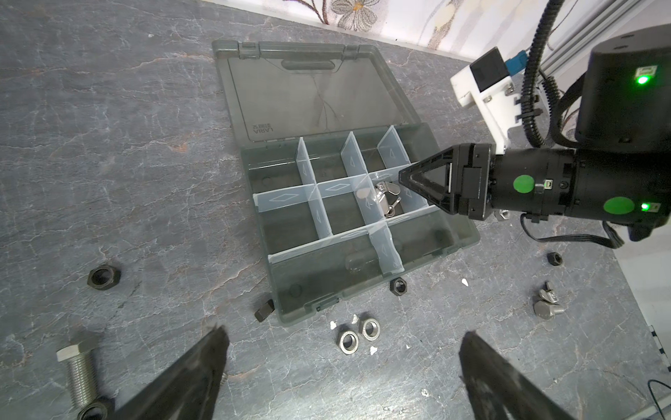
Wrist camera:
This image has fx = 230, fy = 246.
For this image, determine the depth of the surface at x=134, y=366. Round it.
23 centimeters
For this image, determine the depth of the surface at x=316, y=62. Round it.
42 centimeters
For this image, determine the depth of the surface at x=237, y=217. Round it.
30 centimeters
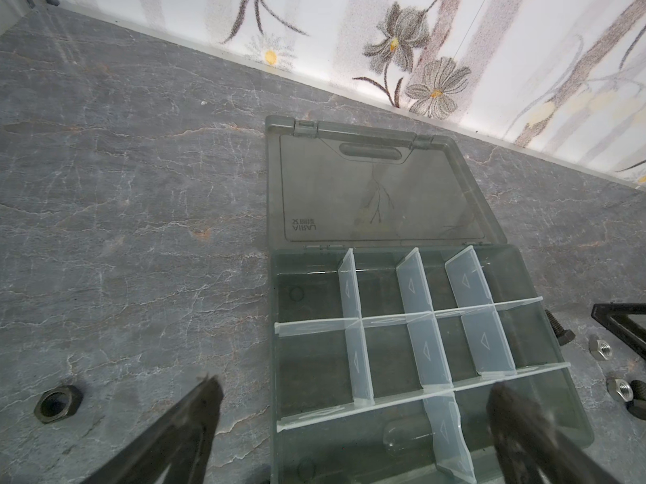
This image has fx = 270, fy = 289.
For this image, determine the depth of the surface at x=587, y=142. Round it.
49 centimeters
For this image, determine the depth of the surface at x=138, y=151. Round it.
33 centimeters
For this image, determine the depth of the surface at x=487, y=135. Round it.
50 centimeters
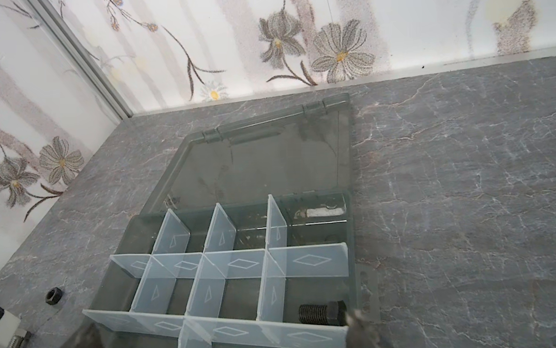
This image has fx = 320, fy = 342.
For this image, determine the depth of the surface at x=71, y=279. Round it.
46 centimeters
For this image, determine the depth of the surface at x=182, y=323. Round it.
30 centimeters
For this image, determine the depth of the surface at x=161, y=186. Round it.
50 centimeters
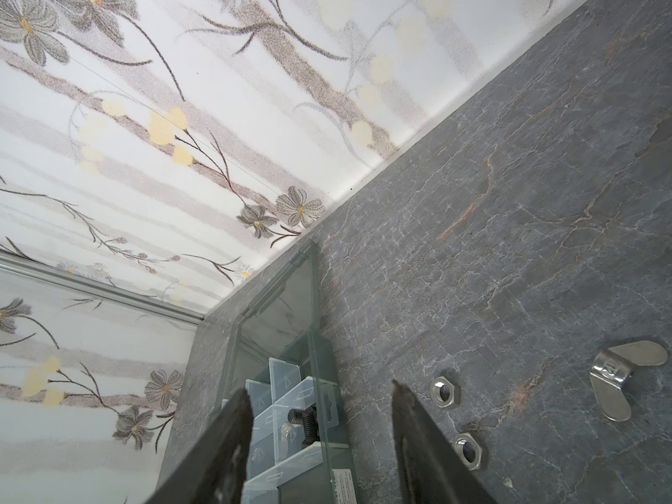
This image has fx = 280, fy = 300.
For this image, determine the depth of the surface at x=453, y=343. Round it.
29 centimeters
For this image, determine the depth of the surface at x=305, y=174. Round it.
55 centimeters
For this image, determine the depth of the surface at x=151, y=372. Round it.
81 centimeters
